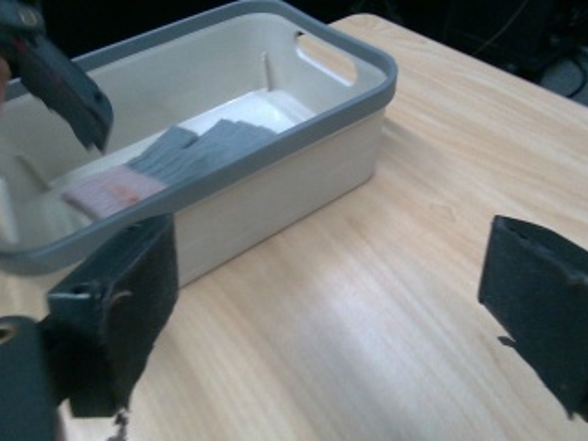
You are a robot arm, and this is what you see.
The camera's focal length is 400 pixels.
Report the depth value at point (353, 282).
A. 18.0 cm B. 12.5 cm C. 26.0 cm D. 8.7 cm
C
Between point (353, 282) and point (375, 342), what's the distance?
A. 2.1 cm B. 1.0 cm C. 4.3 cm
C
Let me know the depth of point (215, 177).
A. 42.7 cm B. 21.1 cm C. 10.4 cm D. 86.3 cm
B
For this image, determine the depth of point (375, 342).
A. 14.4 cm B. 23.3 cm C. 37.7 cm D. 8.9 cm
B
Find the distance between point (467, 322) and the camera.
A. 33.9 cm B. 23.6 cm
B
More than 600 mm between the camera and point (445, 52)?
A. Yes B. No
B
